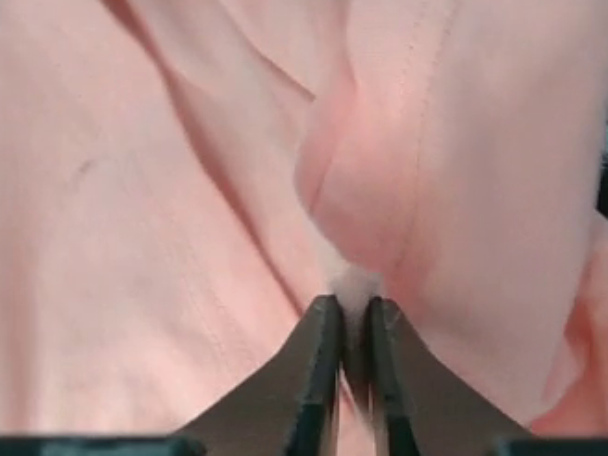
Was the camera aimed too far left to have the cloth at <199, 50> centred?
no
Turned upside down by a half turn, would the image show the cloth at <199, 50> in its right half?
yes
